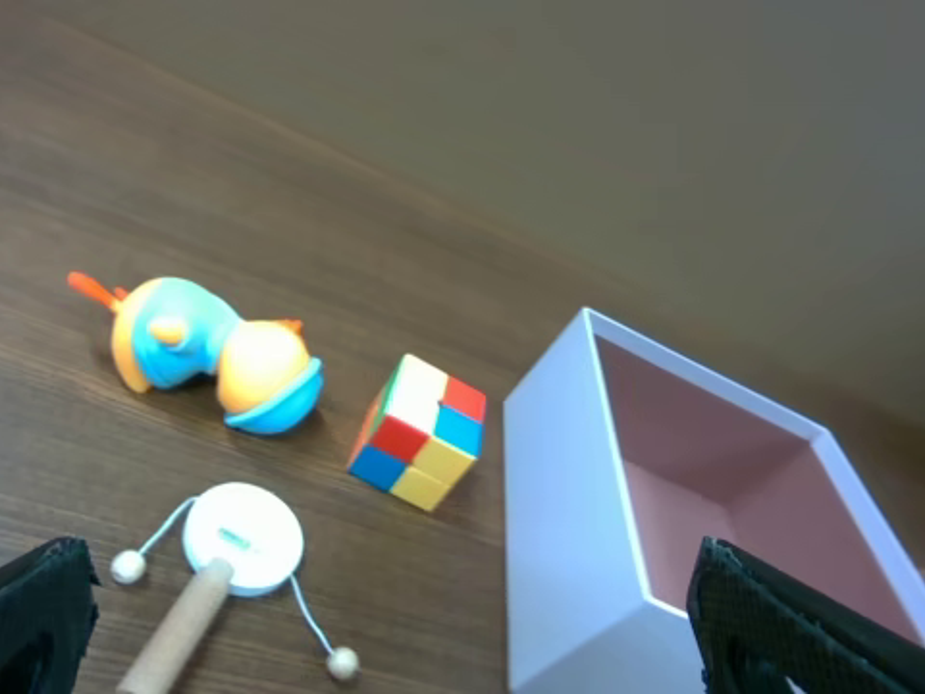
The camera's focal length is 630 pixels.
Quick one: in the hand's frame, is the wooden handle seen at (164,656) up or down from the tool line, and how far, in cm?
down by 11.3
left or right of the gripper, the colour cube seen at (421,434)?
right
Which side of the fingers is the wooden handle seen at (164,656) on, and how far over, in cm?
left by 7.6
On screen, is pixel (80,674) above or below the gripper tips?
below
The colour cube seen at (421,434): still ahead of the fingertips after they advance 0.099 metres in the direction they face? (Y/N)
Y
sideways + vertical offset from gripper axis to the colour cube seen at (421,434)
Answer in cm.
right by 1.3; down by 9.3
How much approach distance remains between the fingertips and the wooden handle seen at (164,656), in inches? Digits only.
2.8
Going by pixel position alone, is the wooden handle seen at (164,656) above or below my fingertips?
below
